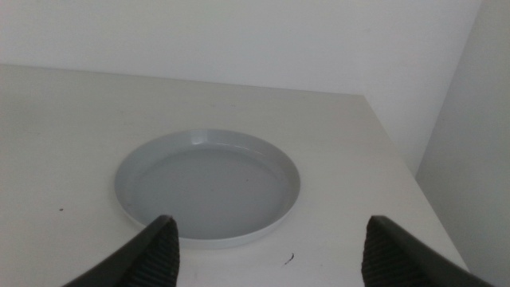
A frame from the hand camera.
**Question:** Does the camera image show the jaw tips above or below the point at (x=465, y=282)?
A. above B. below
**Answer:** A

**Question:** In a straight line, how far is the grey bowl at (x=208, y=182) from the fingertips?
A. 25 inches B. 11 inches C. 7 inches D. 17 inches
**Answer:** B

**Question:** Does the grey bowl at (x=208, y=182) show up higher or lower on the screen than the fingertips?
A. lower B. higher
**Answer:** B

